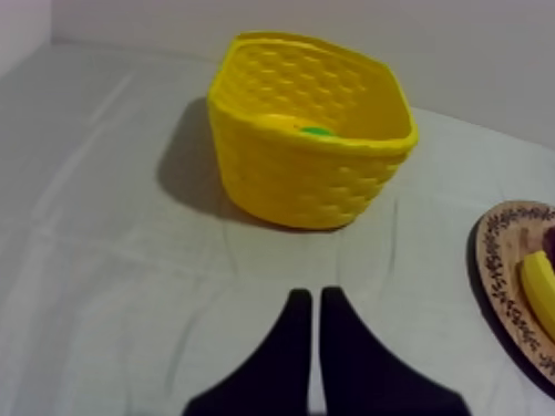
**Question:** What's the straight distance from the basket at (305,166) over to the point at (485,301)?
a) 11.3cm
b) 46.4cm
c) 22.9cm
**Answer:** c

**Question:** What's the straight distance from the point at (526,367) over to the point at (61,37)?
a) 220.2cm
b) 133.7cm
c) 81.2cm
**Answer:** c

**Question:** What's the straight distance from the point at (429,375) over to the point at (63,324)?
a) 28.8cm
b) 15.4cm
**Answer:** a

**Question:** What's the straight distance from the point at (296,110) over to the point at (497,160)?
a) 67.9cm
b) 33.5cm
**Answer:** b

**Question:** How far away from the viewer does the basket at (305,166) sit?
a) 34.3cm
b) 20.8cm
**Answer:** a

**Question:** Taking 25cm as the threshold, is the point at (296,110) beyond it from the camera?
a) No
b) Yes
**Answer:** b

